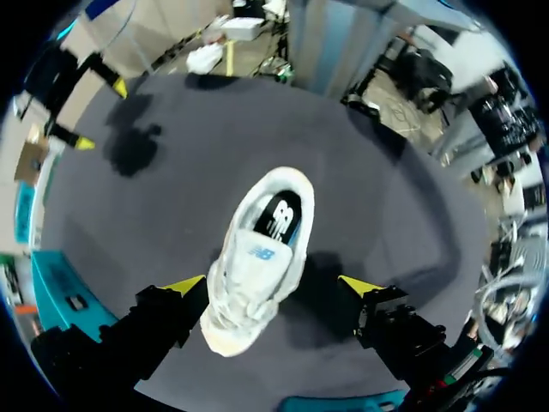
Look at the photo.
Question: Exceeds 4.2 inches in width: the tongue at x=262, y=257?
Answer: no

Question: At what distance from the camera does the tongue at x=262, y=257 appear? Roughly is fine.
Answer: 7 inches

